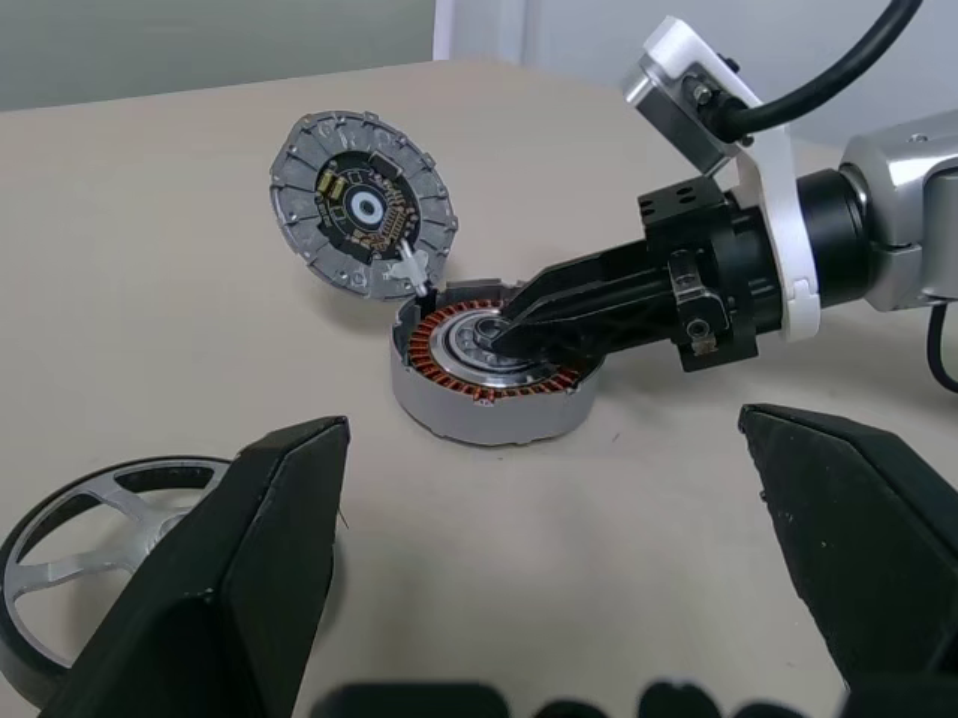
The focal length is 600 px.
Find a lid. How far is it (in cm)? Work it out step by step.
Position in the image: (354, 190)
Opposite edges: (278, 158), (448, 252)
Span in the image = sqrt((448 - 278)^2 + (252 - 158)^2) = 194 px
Real span: about 8.0 cm
Distance from the camera = focal length * real span / span in the image = 600 * 8.0 / 194 = 24.7 cm
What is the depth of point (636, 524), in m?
0.201
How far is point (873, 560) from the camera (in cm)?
6.9
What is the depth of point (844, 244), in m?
0.185
